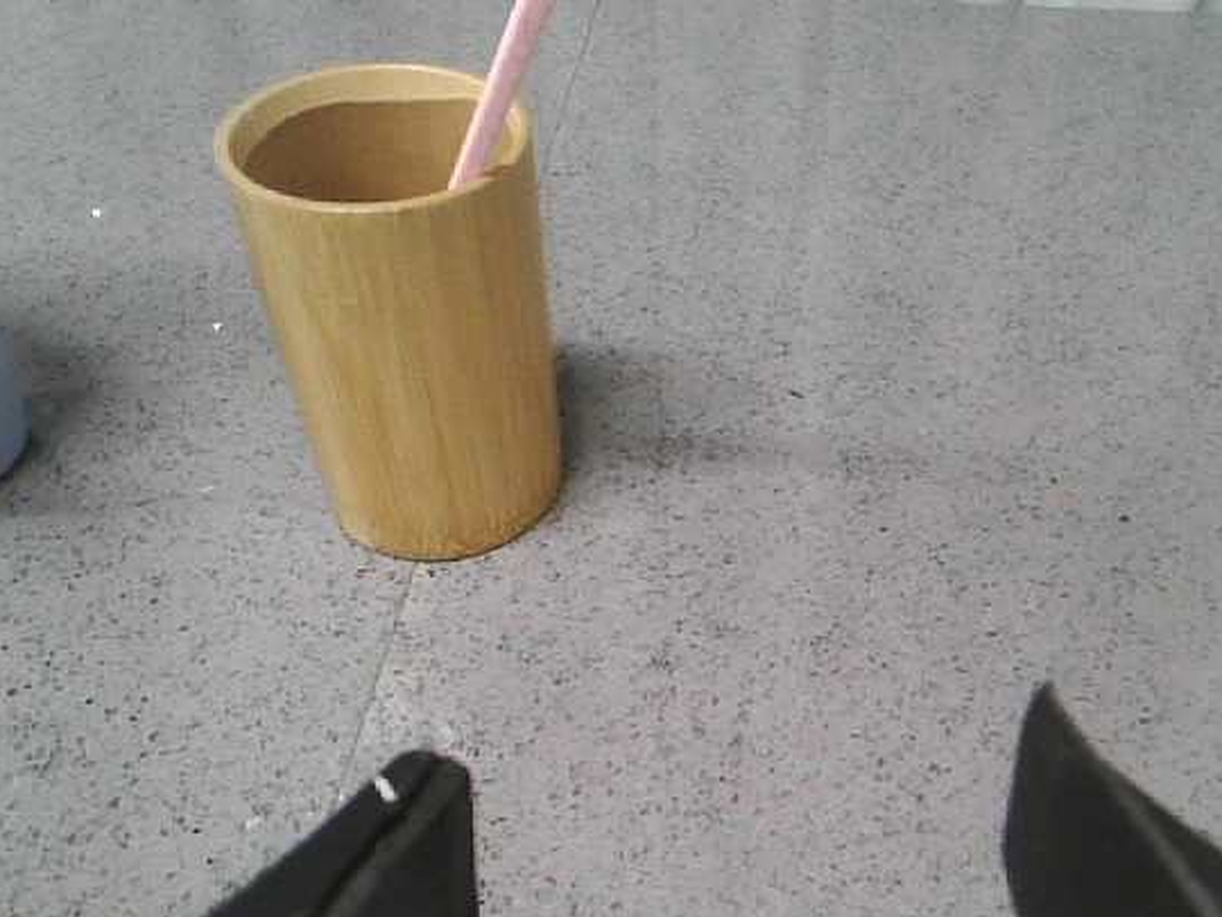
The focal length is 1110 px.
With the gripper opened to 200mm, will the bamboo holder fit between the fingers? Yes or no? Answer: yes
Can you tell how far the bamboo holder is from the camera? Answer: around 290mm
How much length does the bamboo holder have? Answer: around 149mm
